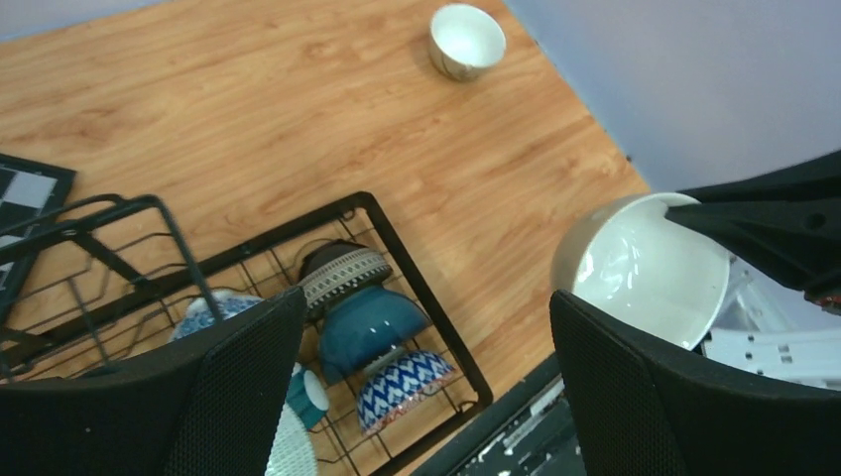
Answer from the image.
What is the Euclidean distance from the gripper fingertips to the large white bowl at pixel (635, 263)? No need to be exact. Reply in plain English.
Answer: Distance is 8 inches.
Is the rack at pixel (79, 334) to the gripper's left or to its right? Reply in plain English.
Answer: Left, judging by the image.
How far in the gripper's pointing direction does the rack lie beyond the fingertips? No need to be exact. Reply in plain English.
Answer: Still 4 inches.
